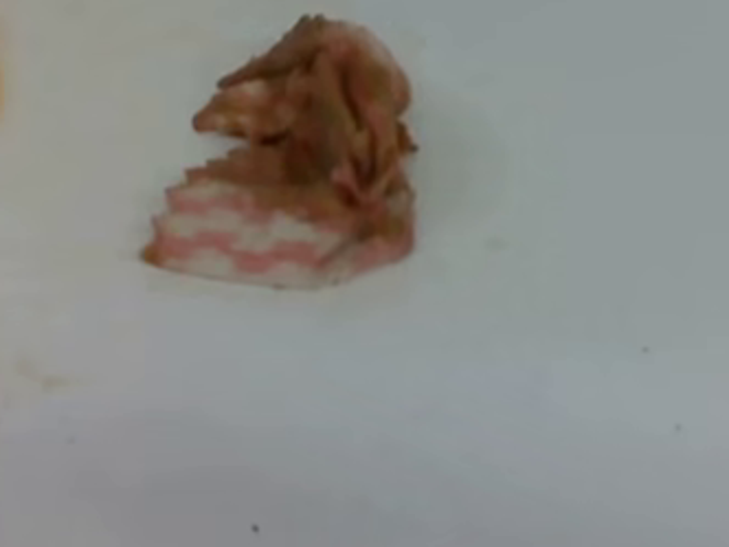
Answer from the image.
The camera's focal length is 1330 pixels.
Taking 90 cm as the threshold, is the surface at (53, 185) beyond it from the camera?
No.

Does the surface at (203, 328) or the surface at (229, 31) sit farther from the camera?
surface at (229, 31)

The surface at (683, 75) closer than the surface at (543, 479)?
No.

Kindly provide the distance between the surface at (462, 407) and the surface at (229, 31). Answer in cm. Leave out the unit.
18.5

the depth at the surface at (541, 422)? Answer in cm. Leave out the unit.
34.3

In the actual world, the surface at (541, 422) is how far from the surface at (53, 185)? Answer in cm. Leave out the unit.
15.8

